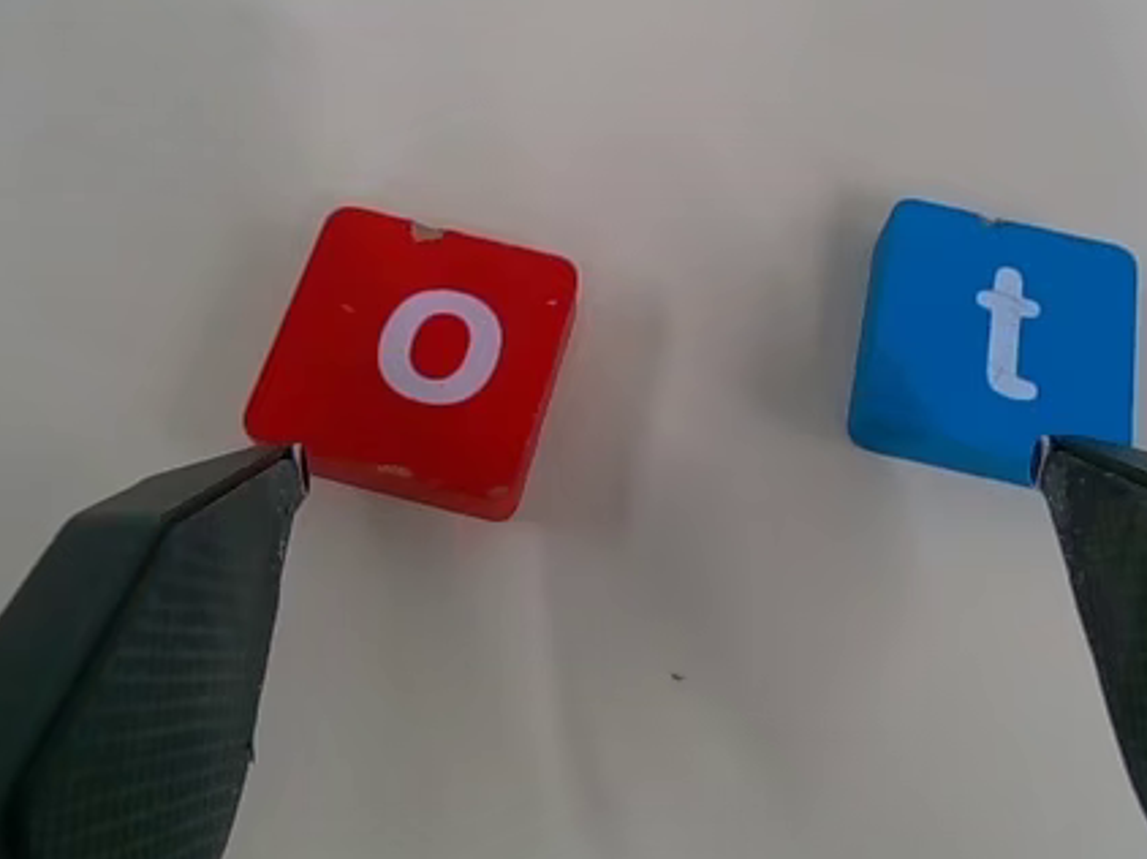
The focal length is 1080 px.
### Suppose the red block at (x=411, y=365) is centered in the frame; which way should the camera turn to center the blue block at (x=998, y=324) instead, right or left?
right

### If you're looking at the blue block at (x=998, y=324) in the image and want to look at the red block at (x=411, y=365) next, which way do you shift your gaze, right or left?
left

